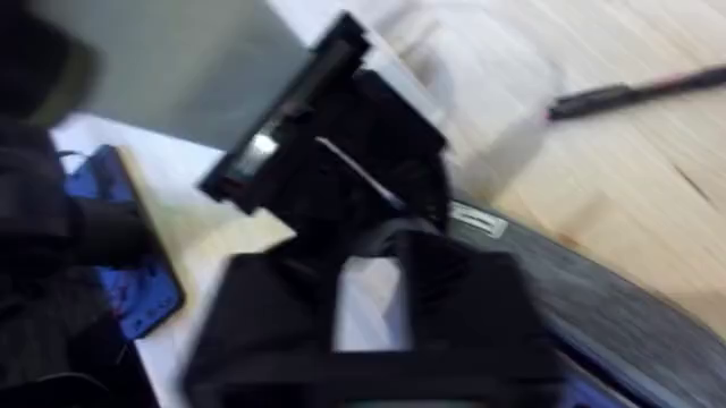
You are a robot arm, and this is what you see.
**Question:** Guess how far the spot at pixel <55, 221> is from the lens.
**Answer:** 31.3 centimetres

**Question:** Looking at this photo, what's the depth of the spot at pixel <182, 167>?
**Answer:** 41.5 centimetres

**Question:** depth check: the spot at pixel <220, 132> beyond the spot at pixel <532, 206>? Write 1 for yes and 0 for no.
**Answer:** 0

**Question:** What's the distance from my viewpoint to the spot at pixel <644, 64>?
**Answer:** 29.3 centimetres

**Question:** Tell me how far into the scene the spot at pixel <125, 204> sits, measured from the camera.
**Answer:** 41.2 centimetres

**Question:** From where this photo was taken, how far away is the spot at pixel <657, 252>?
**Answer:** 27.0 centimetres

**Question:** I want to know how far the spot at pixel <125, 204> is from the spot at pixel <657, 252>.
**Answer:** 45.3 centimetres

